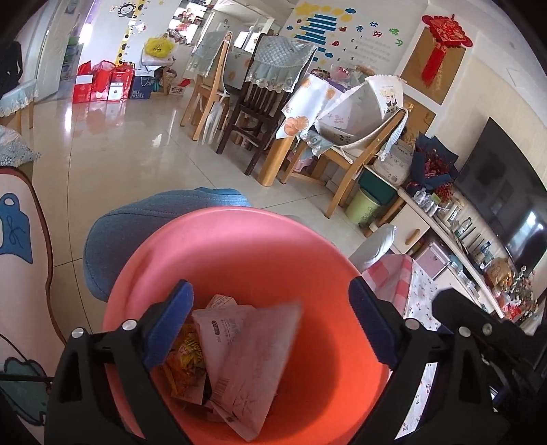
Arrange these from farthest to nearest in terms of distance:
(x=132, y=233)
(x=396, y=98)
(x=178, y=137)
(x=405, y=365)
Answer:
(x=178, y=137) > (x=396, y=98) > (x=132, y=233) > (x=405, y=365)

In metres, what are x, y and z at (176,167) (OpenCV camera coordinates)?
(-0.575, -0.348, 1.172)

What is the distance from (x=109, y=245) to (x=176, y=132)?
173.4 centimetres

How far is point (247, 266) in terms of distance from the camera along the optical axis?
22.2 centimetres

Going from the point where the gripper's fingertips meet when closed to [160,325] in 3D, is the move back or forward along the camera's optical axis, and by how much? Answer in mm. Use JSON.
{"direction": "back", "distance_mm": 62}

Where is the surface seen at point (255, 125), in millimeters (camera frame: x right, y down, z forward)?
(-122, -796, 1577)

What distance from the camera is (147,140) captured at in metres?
1.292

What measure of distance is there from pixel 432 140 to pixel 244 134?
4.757 feet

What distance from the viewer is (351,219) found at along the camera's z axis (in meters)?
1.563

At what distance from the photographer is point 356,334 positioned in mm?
175

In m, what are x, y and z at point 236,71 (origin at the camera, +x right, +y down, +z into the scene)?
(-0.252, -1.135, 1.251)

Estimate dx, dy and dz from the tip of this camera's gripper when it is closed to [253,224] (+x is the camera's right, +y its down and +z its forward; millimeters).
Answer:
(-16, -35, 72)

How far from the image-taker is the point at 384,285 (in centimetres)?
40.3

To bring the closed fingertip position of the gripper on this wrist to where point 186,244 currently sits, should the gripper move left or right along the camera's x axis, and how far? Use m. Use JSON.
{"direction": "left", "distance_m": 0.069}

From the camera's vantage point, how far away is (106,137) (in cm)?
111.1

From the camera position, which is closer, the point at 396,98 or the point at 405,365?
the point at 405,365

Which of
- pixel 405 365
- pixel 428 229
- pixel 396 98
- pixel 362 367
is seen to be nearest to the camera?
pixel 405 365

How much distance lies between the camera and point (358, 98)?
1057 millimetres

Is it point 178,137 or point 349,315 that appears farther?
point 178,137

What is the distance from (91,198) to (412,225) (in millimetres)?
1889

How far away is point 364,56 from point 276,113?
1.237 m

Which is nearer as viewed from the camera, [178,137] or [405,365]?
[405,365]

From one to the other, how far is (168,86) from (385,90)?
289.5 cm

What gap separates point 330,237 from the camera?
1259 mm

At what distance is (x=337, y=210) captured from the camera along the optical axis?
159.3cm

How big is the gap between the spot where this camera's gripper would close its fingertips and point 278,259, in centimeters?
9.4

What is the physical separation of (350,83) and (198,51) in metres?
1.197
